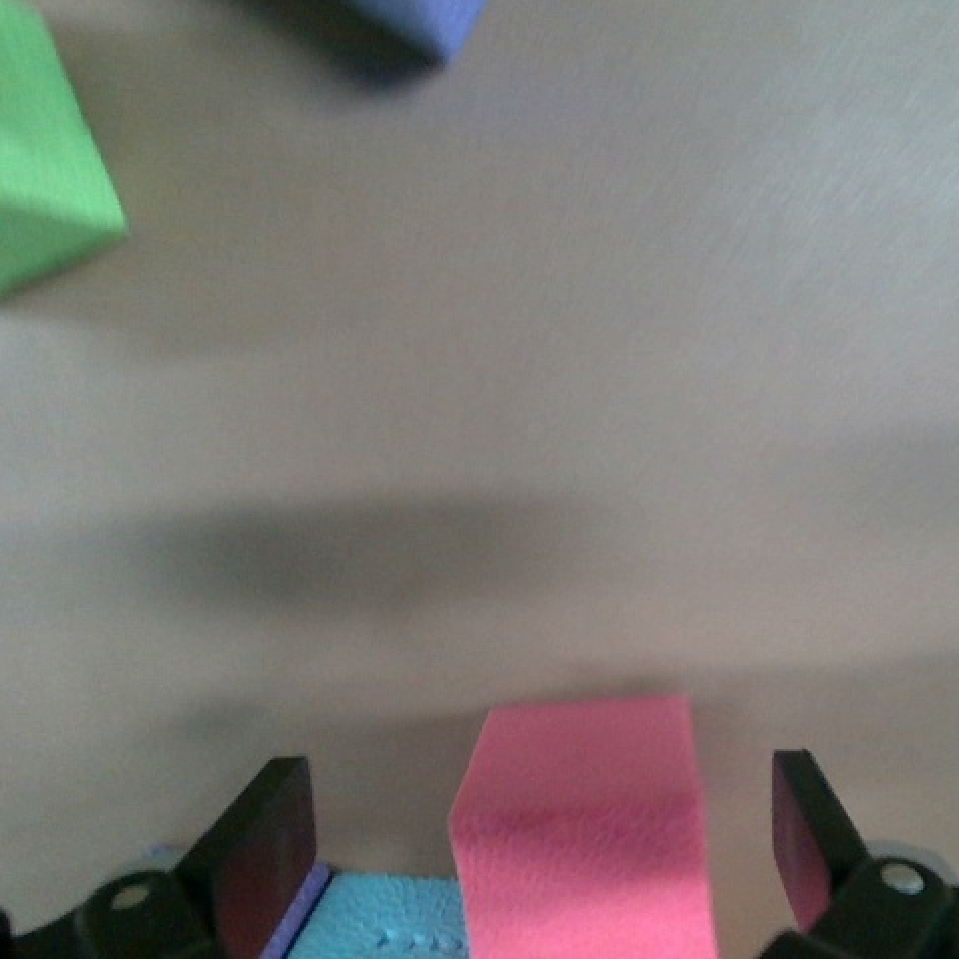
If the arm on the image's left takes whichever of the two is further left, which does it take, the pink block at pixel (577, 818) or the light blue block at pixel (371, 917)?
the light blue block
If the image were wrongly displayed as its mirror image, which way would one look from the light blue block at pixel (371, 917) to find the pink block at pixel (577, 818), right or left?
left
